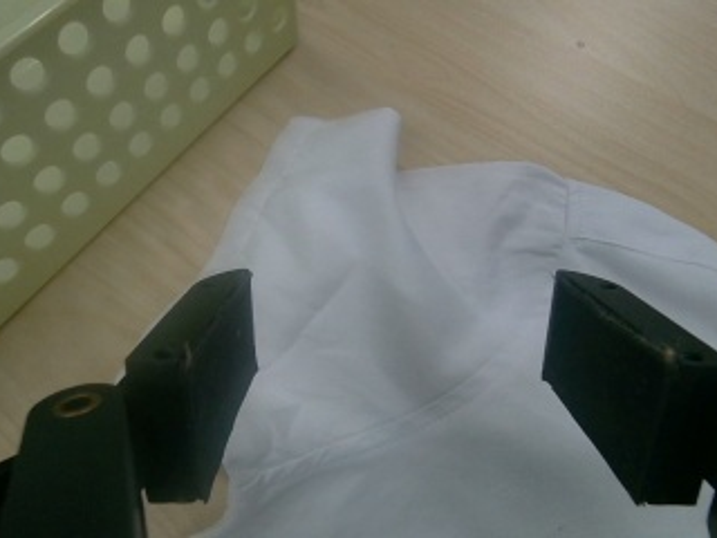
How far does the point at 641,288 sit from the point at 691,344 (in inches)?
4.07

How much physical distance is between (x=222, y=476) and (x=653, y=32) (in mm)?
260

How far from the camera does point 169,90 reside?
16.5 centimetres

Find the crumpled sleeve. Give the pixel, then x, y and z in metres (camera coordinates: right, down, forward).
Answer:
[352, 225], at (-0.002, -0.014, 0.158)

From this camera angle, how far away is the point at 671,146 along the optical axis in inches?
7.89

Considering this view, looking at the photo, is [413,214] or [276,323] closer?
[276,323]

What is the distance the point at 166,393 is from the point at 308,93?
0.169 metres

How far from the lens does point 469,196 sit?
0.175 meters

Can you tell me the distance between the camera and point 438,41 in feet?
0.723

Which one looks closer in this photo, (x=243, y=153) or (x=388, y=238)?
(x=388, y=238)

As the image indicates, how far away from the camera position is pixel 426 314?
156 mm

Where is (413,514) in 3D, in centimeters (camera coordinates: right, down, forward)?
(1.7, 7.5, 14.8)

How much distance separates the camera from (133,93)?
153 mm

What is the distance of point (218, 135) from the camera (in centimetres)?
19.9

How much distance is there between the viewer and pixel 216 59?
0.176 meters

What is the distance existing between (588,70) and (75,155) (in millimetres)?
207

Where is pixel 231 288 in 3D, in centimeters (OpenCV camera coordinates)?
(-2.4, 0.4, 9.1)
